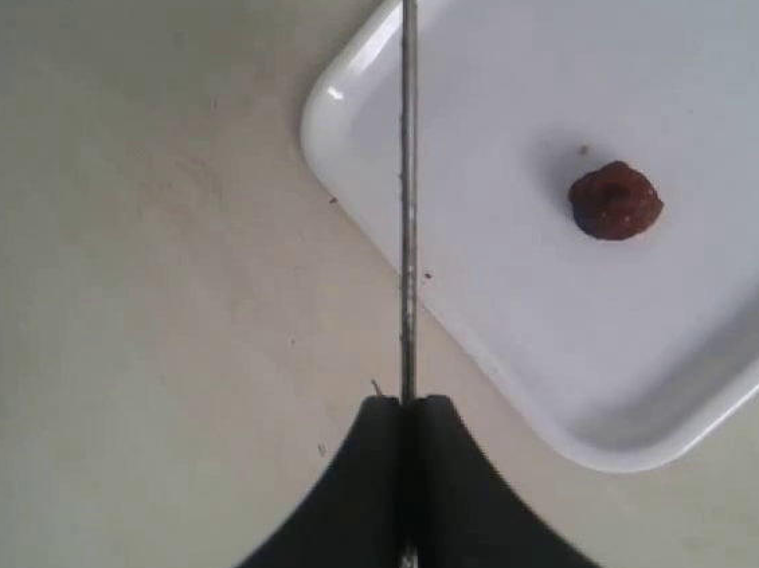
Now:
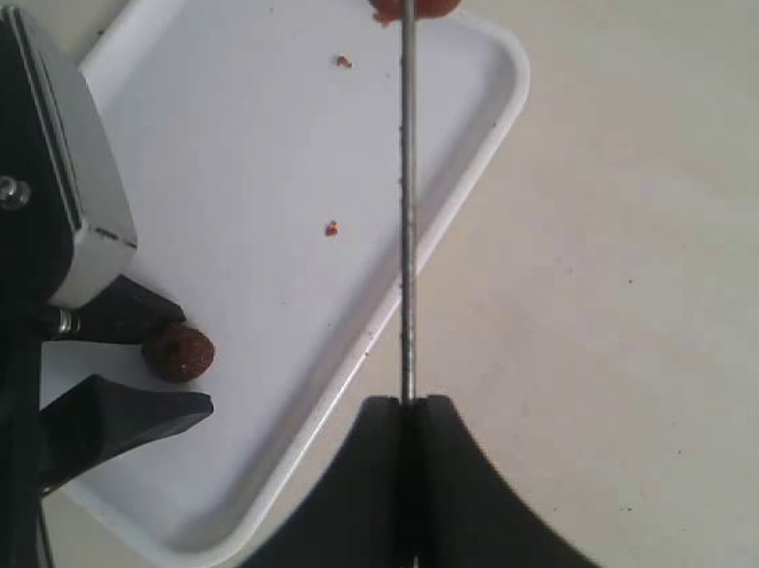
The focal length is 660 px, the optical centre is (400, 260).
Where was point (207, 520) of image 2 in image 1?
[623, 412]
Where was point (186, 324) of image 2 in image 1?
[623, 167]
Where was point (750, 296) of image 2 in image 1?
out of view
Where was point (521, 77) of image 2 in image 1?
out of view
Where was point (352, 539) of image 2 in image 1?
on the gripper
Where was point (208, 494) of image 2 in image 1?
[626, 382]
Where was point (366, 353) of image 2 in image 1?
out of view
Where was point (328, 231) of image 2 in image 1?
out of view
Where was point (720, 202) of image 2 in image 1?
out of view
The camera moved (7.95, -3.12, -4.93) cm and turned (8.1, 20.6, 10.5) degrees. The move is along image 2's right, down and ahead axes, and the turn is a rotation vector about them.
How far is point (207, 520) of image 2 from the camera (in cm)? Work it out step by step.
In image 1: (623, 412)
Lens distortion: small
With the camera's turn undone = (623, 412) rotated by (-8.1, -20.6, -10.5) degrees = (414, 480)
Parallax in x = 414 - 207 = 207 px
Pixels from centre = 414 - 400 = 14 px
Depth = (focal length × move right - pixels from centre × move ahead) / parallax = (660 × 7.95 - 14 × (-4.93)) / 207 = (5247 - (-69.02)) / 207 = 5316.02 / 207 = 25.7 cm
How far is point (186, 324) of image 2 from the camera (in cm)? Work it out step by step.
In image 1: (623, 167)
Lens distortion: small
With the camera's turn undone = (623, 167) rotated by (-8.1, -20.6, -10.5) degrees = (367, 248)
Parallax in x = 367 - 186 = 181 px
Pixels from centre = 367 - 400 = -33 px
Depth = (focal length × move right - pixels from centre × move ahead) / parallax = (660 × 7.95 - (-33) × (-4.93)) / 181 = (5247 - 162.69) / 181 = 5084.31 / 181 = 28.1 cm
